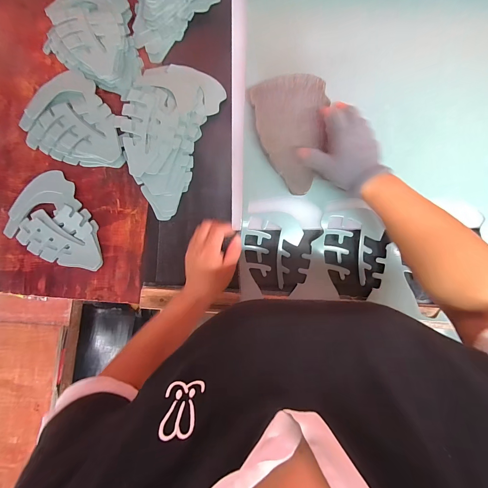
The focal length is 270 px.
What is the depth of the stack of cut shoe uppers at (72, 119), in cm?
48.7
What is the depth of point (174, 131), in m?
0.46
